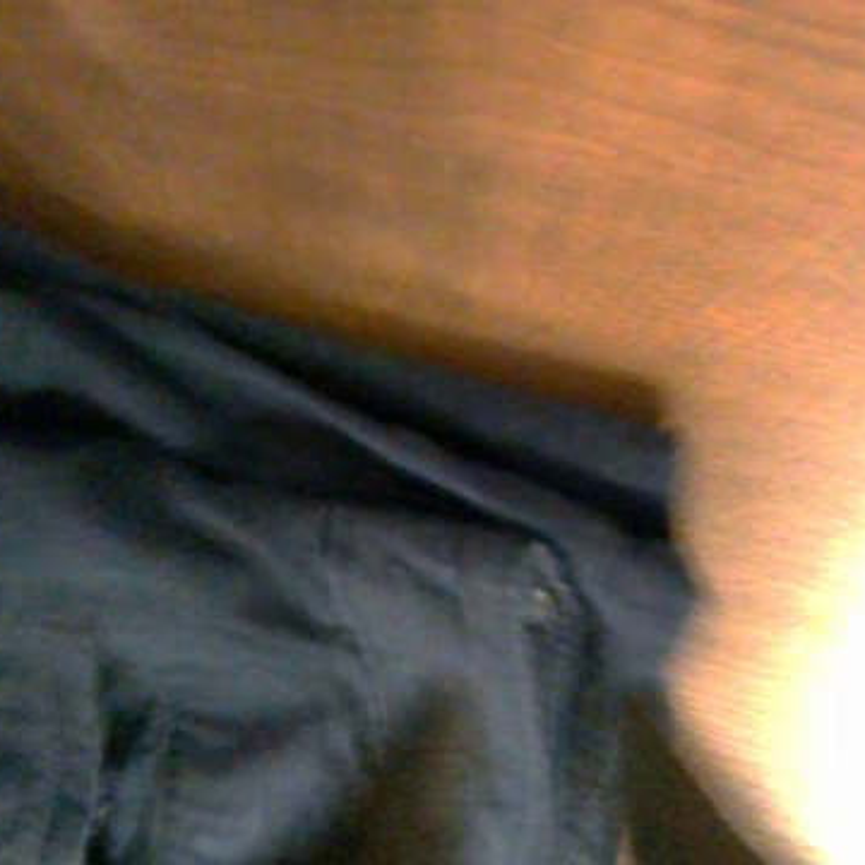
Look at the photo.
Say how far the tool tip is from the cloth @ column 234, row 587.
A) 100 mm B) 142 mm
Answer: A
